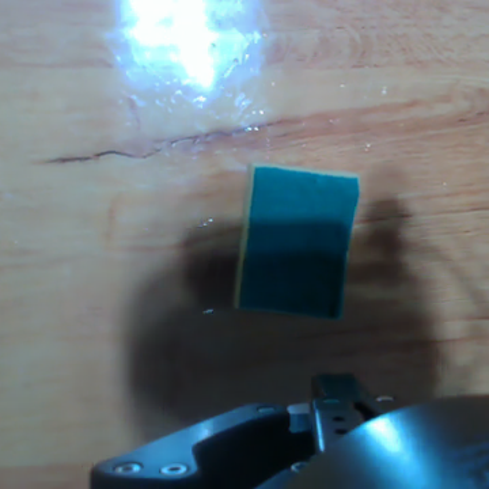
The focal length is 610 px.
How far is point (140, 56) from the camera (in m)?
0.39
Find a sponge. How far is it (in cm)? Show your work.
Pixel: (300, 201)
Opposite edges: (289, 312), (305, 170)
Apparent size = √((305 − 289)² + (312 − 170)²) = 143 px
Actual size ≈ 9.9 cm
Depth = focal length × actual size / apparent size = 610 × 9.9 / 143 = 42.2 cm
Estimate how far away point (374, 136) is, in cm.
41.1
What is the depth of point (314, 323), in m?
0.43
